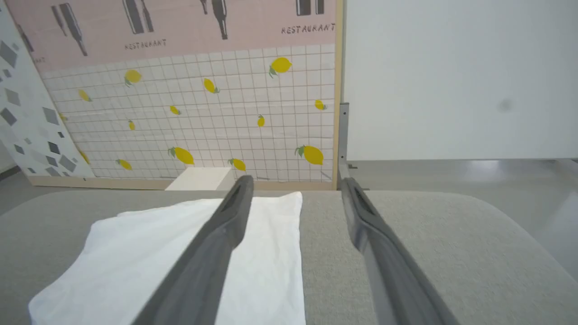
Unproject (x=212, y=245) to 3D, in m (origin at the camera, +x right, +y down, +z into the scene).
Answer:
(-0.024, 0.027, 0.070)

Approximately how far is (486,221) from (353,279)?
263 mm

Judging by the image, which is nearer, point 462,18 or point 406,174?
point 462,18

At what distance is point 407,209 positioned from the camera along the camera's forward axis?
38.8 centimetres

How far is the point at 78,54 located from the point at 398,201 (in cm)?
122.0

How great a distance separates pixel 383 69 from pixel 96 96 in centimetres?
119.8

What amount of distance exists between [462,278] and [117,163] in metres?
1.353

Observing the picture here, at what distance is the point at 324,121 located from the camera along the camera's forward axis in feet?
2.785

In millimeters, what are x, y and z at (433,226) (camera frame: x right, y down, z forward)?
(227, 102, 347)

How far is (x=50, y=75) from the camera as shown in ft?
2.938

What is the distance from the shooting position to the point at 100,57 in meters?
0.835

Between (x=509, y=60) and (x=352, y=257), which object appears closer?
(x=352, y=257)

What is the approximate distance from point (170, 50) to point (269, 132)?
0.461 m

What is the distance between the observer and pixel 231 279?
0.282 meters

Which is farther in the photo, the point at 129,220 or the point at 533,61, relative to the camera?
the point at 533,61

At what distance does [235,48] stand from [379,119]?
65.6 cm

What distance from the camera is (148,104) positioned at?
0.910 meters

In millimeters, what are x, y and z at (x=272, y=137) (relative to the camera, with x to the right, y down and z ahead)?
(-68, -97, 909)

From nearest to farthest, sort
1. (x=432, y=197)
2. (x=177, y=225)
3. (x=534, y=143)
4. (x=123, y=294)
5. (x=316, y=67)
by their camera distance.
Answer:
(x=123, y=294) < (x=177, y=225) < (x=432, y=197) < (x=316, y=67) < (x=534, y=143)

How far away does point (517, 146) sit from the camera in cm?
95.6

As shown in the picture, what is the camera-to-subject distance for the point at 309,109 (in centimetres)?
83.4

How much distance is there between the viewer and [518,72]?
823 millimetres

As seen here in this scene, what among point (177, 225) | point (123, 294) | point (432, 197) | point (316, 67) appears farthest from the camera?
point (316, 67)
